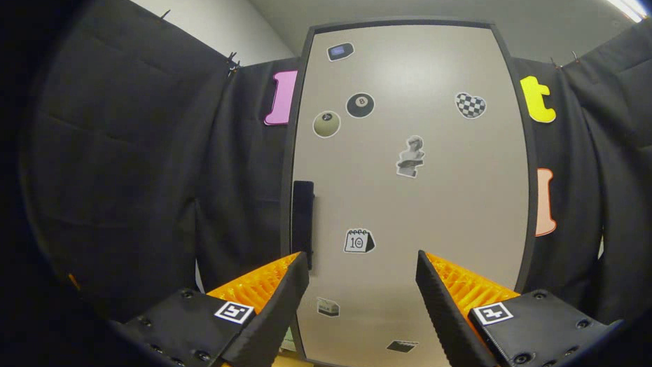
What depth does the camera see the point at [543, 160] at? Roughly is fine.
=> Approx. 55 centimetres
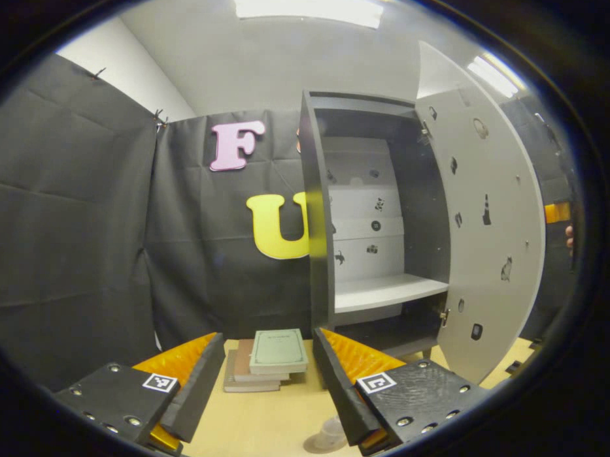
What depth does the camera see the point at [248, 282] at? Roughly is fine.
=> Approx. 86 centimetres
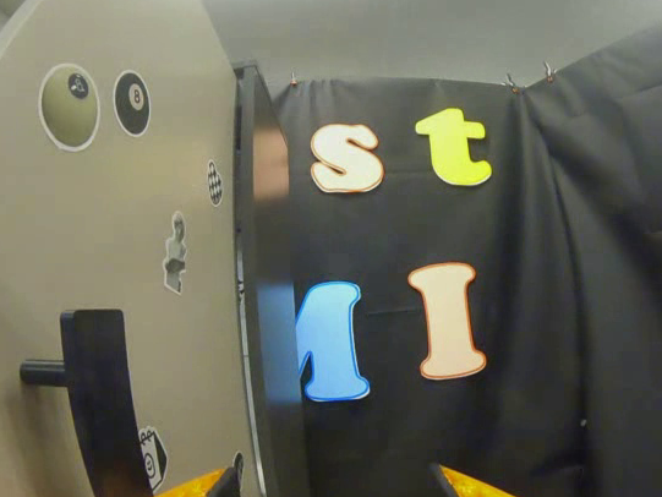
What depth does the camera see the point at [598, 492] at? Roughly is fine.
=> Approx. 53 centimetres
